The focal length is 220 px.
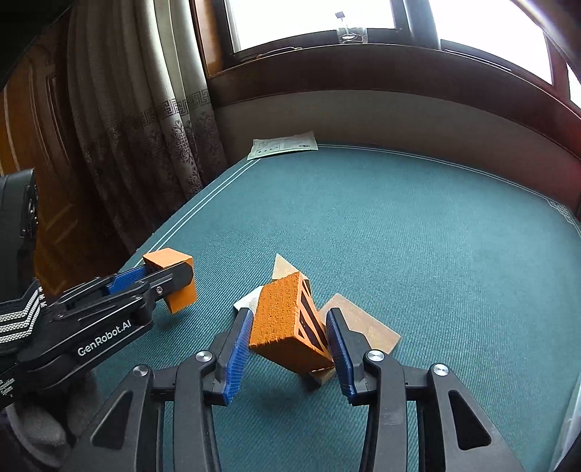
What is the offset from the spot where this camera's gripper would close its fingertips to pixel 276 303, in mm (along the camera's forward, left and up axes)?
(-15, 9, 12)

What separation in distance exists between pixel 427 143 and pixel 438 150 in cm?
2.9

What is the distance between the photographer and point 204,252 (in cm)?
24.9

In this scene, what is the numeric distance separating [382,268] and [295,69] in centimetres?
50.4

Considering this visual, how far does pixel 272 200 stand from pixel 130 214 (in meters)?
0.776

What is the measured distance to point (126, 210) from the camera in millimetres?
725

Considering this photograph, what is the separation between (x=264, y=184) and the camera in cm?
34.0

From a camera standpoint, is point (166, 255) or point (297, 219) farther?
point (297, 219)

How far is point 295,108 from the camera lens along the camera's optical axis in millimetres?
468

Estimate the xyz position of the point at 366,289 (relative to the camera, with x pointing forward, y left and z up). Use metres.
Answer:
(0.181, -0.064, -0.029)

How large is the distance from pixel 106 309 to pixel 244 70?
0.636 meters

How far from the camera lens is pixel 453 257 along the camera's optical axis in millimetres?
184

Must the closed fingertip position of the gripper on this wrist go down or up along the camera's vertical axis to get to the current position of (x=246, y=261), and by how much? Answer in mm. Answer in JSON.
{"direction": "up", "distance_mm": 31}

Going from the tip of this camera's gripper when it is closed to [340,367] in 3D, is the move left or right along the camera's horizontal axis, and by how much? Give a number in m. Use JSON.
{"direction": "right", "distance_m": 0.019}

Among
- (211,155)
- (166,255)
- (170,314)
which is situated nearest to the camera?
(166,255)

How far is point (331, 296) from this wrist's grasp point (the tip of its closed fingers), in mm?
62

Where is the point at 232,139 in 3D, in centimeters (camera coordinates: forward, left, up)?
(61.1, 18.3, 35.9)

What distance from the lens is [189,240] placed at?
0.270 metres

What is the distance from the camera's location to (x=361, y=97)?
0.383 m

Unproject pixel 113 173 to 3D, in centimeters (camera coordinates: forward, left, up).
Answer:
(61.0, 68.2, 31.5)

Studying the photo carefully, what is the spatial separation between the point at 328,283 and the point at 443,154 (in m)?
0.426

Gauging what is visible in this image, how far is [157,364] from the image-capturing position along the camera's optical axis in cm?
15.4

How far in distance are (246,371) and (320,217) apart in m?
0.184

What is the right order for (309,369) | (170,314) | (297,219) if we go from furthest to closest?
(297,219)
(170,314)
(309,369)

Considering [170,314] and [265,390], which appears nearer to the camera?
[265,390]

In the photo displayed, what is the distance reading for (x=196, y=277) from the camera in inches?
8.76

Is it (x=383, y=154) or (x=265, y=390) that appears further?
(x=383, y=154)
